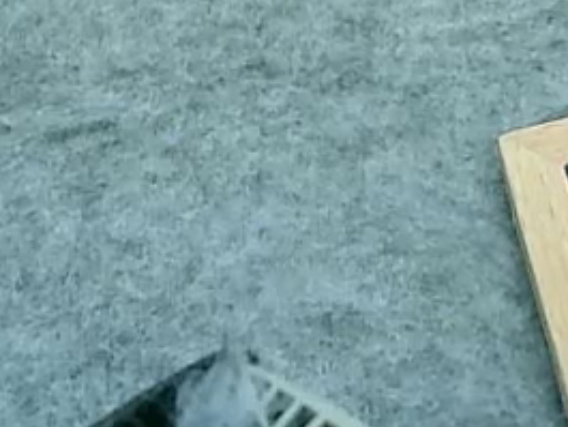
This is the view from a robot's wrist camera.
[request] the depth at point (264, 264)? (in centimetres)
[reply] ~19.1 cm
[request] the depth at point (264, 331)? (in centimetres)
[reply] ~18.5 cm
[request] the depth at point (140, 277)? (in centimetres)
[reply] ~19.7 cm
[request] the depth at point (181, 232)? (in centimetres)
[reply] ~19.9 cm
[request] the depth at point (211, 144)? (in centimetres)
[reply] ~20.6 cm
[request] the depth at point (288, 80)? (in centimetres)
[reply] ~20.8 cm
[request] Give the depth of point (416, 415) relative to the camera. (in centimetres)
[reply] ~17.1 cm
